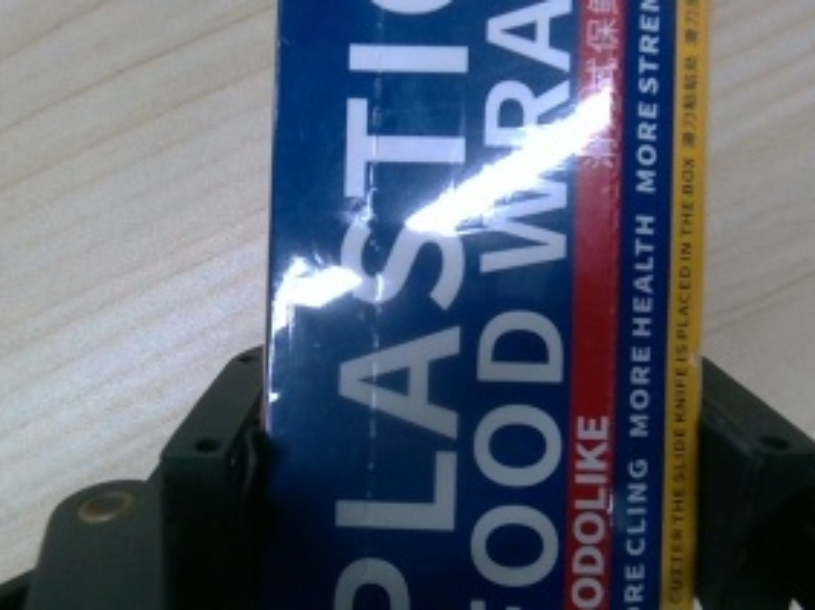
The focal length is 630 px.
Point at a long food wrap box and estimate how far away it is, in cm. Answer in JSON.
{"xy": [489, 203], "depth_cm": 6.5}
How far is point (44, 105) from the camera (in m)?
0.119
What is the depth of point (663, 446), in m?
0.065
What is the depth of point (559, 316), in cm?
6.5
